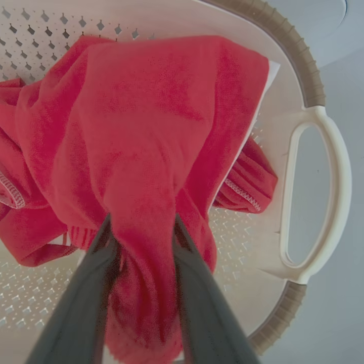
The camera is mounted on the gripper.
depth at the basket at (x=294, y=50): 0.13 m.
3D dist the basket at (x=294, y=50) to the point at (x=241, y=245): 0.12 m.
the point at (x=123, y=23) / the point at (x=286, y=114) distance: 0.11 m.
measured depth of the point at (x=123, y=23): 0.13 m.
sensor-to-point at (x=241, y=245) distance: 0.18 m.
the point at (x=284, y=74) distance from viewpoint: 0.14 m.
